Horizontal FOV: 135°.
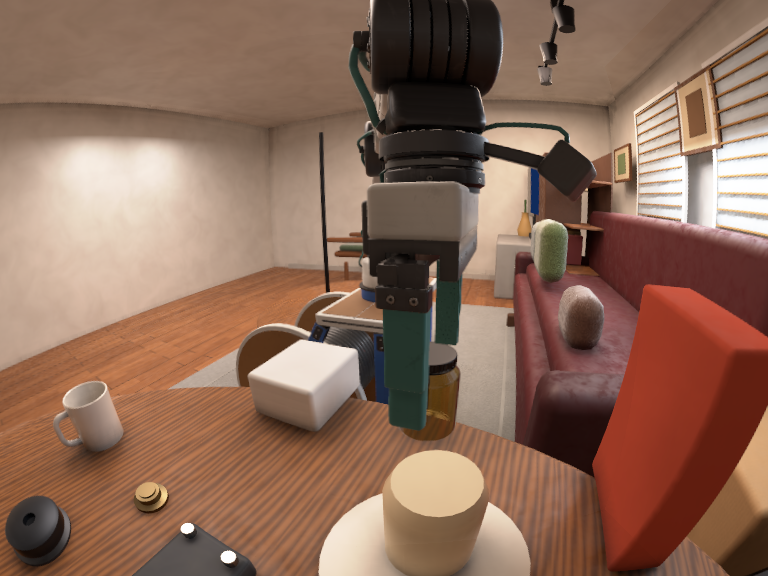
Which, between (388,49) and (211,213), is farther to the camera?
(211,213)

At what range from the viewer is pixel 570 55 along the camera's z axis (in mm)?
2260

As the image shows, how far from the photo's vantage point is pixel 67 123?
6.780 ft

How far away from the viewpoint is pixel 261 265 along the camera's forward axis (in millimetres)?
5753

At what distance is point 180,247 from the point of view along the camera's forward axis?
157.98 inches

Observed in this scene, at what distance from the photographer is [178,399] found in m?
0.51

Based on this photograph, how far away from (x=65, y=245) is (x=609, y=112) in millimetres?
7127

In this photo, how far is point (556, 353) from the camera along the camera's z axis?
109.3 centimetres

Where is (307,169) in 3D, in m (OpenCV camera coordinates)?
(-1.338, -2.073, 5.361)

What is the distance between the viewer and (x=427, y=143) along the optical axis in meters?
0.16

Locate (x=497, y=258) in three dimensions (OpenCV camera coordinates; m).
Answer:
(1.321, -0.343, 3.640)

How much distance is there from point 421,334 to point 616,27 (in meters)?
3.12

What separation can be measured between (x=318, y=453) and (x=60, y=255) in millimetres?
3982

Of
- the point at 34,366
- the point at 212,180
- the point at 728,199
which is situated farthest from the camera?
the point at 212,180

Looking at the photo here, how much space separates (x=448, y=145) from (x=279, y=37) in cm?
305.8

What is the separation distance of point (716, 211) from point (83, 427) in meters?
2.78

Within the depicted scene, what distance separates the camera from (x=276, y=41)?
222.9 centimetres

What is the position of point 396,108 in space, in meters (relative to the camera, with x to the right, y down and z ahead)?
(0.007, -0.101, 0.164)

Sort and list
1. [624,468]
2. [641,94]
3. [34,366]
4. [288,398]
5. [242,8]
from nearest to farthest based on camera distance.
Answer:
[624,468]
[288,398]
[242,8]
[34,366]
[641,94]

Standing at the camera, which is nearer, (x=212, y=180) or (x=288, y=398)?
(x=288, y=398)

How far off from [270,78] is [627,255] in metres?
3.86

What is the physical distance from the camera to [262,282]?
4.86 m
